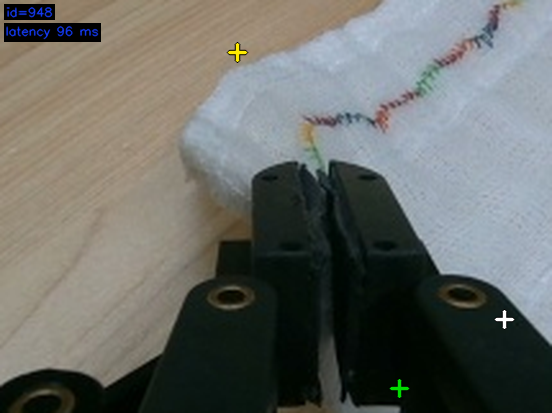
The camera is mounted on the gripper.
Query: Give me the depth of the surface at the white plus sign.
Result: 7.1 centimetres
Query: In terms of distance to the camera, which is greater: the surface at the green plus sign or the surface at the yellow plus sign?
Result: the surface at the yellow plus sign
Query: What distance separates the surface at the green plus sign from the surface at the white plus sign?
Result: 2.2 centimetres
